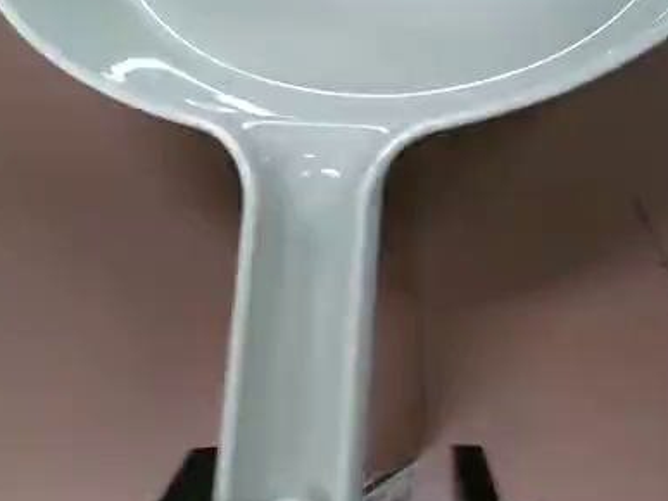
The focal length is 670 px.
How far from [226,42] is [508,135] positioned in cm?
8.9

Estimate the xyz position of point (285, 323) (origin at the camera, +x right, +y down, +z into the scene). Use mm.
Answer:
(-9, 15, 135)

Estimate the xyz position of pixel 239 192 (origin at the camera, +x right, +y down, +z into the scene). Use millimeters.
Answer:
(-31, -19, 221)

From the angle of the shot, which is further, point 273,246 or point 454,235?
point 454,235

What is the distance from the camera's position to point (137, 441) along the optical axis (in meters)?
0.239

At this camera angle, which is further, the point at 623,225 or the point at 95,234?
the point at 95,234

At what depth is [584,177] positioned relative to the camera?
7.47 inches

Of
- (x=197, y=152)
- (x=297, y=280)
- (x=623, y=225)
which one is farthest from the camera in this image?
(x=197, y=152)

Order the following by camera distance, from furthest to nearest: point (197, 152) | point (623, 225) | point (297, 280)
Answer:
point (197, 152)
point (623, 225)
point (297, 280)

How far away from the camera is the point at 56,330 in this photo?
0.242 m

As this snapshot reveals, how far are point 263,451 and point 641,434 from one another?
0.125m

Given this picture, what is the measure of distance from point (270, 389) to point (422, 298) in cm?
8.6

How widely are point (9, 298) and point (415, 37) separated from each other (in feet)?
0.552

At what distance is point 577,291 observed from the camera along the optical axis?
19.4cm

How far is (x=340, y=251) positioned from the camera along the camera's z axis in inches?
5.46

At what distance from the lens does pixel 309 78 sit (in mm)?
198

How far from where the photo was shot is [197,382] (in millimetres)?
230

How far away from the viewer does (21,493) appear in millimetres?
255

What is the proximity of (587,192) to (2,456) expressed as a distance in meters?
0.226

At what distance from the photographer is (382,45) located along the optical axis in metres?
0.196

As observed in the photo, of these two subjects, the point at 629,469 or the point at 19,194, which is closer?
the point at 629,469

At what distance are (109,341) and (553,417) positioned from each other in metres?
0.150

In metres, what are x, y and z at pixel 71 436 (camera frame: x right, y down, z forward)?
(-0.093, 0.066, 0.246)
